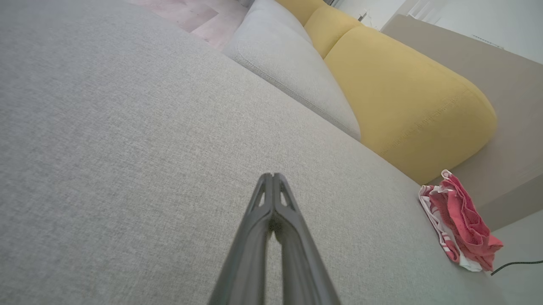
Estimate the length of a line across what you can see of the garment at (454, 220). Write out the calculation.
Physical size ≈ 22.5 cm
Edge pixels: (430, 185), (489, 271)
Size in pixels = √((489 - 430)² + (271 - 185)²) = 104 px
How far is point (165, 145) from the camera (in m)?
0.183
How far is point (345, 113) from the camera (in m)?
0.752
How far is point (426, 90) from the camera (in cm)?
67.5
